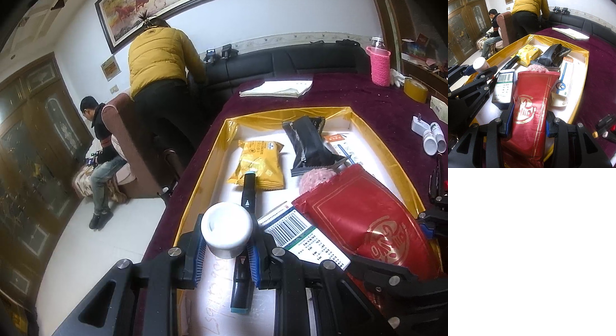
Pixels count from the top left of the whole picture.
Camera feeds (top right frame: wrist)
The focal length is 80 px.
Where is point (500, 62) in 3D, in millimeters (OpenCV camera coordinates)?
(-94, -64, 223)

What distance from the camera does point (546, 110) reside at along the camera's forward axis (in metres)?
0.091

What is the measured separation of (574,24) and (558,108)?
145.0 centimetres

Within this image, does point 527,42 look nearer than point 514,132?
No

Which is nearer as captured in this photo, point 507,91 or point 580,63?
point 507,91

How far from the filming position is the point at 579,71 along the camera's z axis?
186 mm

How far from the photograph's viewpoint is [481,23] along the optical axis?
1.726 metres

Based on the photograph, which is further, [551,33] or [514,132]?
[551,33]

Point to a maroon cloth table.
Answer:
(602,77)

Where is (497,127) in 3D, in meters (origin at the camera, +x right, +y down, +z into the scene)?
(-0.033, 0.042, 0.064)

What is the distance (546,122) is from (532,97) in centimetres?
3.7

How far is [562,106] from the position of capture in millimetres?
131

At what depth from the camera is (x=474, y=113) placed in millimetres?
68

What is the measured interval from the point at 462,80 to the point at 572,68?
1.976 m

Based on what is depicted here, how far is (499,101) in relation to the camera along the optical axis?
11.8 cm

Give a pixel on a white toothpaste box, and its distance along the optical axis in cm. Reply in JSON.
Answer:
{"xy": [565, 80], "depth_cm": 15.2}

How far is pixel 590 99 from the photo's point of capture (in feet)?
0.464

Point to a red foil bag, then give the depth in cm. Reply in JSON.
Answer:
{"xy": [531, 106], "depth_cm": 9.5}

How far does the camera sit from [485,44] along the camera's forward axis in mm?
1286
